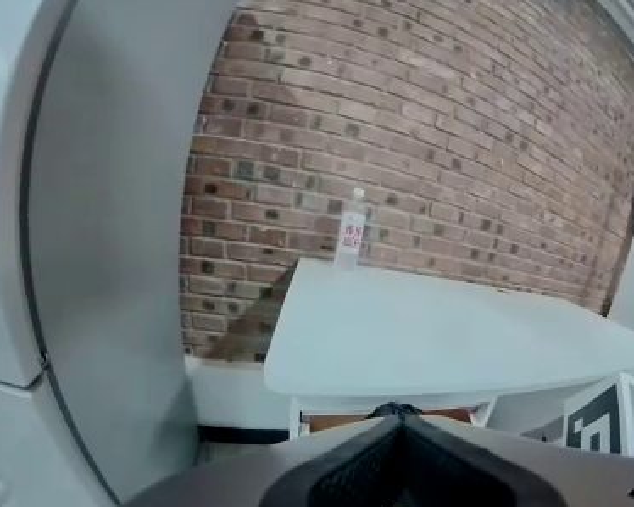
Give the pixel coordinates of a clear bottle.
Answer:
(350, 228)

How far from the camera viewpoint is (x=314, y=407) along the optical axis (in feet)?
0.967

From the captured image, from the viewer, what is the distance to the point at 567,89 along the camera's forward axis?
2.283 feet

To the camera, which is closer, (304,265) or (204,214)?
(304,265)

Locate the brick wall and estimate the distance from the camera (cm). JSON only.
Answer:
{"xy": [429, 80], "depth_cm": 71.3}

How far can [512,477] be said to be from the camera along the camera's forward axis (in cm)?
3.6

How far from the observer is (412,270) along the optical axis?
0.823 m

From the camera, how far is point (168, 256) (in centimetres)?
66.2

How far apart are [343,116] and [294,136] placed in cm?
15.3

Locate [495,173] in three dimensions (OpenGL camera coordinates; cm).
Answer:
(61.9, 31.6, -76.8)

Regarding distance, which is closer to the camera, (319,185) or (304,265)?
(304,265)

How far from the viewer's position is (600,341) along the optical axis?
37.0 centimetres

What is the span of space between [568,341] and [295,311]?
23.27 inches

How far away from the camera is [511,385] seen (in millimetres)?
230

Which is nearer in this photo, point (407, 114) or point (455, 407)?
point (455, 407)

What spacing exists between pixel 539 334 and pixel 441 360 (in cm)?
34.2

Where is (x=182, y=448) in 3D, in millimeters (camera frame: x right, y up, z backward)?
(-468, -578, -671)

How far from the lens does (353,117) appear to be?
2.416 ft

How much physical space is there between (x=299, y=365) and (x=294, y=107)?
0.716m
